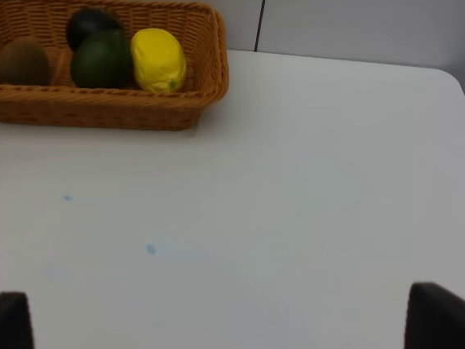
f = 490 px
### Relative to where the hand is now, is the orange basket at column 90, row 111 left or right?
Left

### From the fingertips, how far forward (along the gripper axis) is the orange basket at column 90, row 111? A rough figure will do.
Around 16 inches

